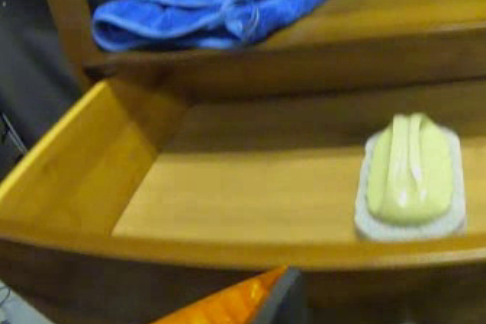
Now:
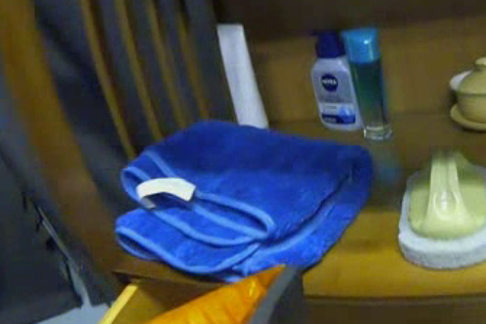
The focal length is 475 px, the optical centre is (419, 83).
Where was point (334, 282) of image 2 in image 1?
[310, 35]
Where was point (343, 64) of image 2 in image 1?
out of view
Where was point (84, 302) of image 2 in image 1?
hidden
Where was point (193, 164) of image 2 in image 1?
out of view
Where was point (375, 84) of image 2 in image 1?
out of view
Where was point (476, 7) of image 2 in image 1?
out of view
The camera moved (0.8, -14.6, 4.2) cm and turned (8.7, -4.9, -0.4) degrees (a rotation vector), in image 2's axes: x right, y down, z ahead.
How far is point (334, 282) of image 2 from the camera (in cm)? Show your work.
In image 1: (310, 35)
Lens distortion: too large to triangulate
Depth ≈ 29.9 cm
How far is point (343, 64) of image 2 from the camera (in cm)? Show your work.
In image 1: out of view, so can't triangulate
Depth ≈ 52.5 cm
